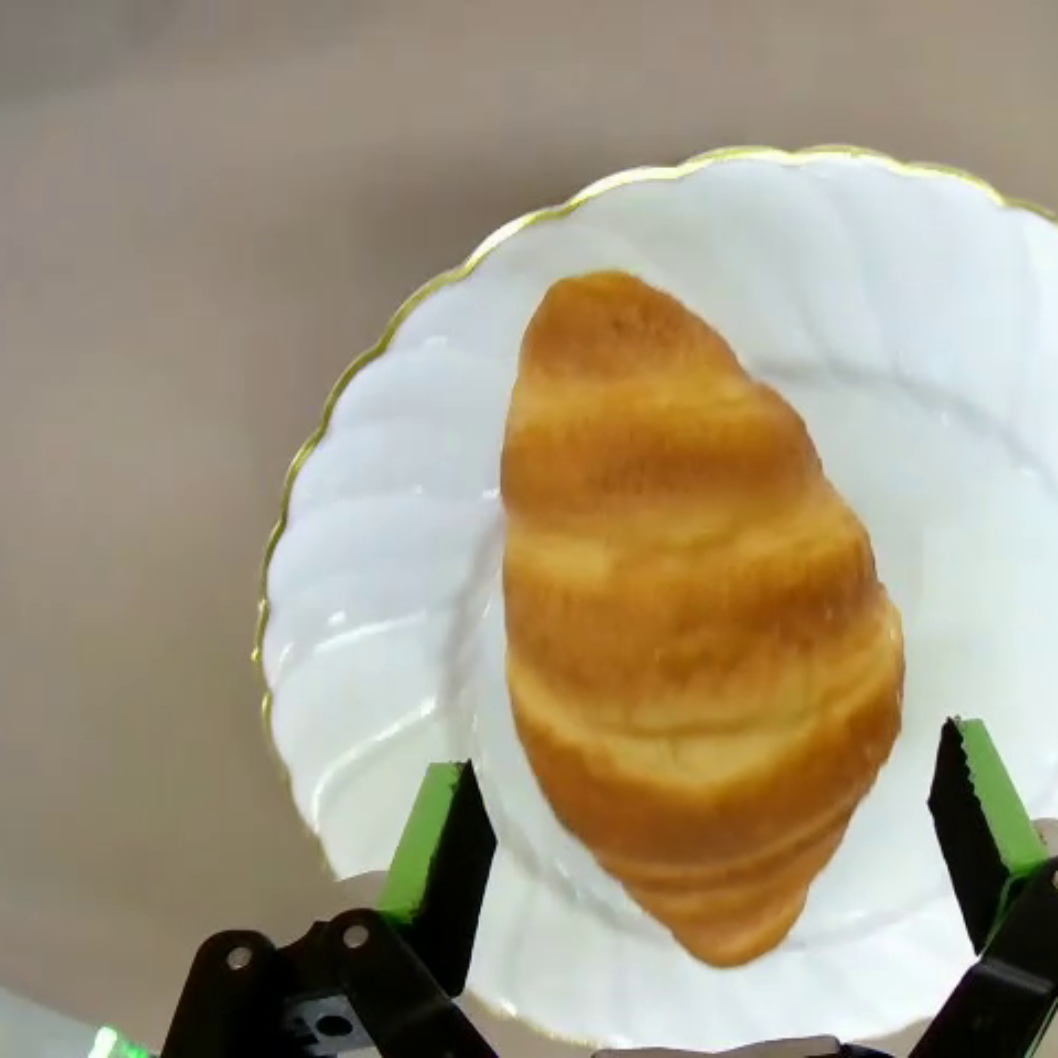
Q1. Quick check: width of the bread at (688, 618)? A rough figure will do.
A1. 7 centimeters

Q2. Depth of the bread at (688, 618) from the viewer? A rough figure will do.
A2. 11 centimeters

